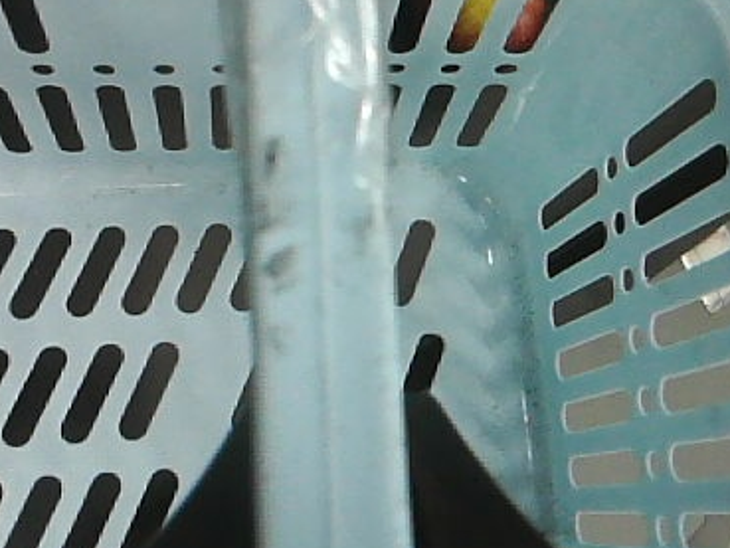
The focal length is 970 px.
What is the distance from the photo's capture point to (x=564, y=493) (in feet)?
1.016

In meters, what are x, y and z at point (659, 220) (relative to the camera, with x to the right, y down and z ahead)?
(0.076, -0.014, 0.256)

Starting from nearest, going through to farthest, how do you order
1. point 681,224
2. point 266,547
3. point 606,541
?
point 266,547 < point 681,224 < point 606,541

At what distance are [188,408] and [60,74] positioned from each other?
11.4 centimetres

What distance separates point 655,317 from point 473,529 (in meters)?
0.188

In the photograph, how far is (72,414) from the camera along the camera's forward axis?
1.019ft

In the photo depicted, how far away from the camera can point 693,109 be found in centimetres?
23.7

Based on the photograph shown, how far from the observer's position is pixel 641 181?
260mm

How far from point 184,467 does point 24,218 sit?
0.097m

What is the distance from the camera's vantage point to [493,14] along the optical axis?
0.821 feet

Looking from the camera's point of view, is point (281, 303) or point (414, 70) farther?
point (414, 70)

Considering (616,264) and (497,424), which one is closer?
(616,264)

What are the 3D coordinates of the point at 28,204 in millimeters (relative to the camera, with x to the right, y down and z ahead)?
(-111, -23, 321)

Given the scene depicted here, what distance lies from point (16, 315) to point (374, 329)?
0.257 metres

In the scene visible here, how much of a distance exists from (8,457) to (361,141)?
256mm

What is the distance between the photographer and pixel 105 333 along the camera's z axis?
0.316m

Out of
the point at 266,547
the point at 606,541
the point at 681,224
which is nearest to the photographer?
the point at 266,547

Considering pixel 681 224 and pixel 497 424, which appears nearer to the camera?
pixel 681 224

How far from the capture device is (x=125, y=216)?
32.4 cm

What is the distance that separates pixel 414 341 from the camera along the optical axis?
0.329 meters

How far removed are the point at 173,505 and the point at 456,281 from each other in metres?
0.117

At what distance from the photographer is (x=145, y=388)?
1.032 feet

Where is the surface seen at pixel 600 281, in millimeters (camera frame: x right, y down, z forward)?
(69, 2, 292)
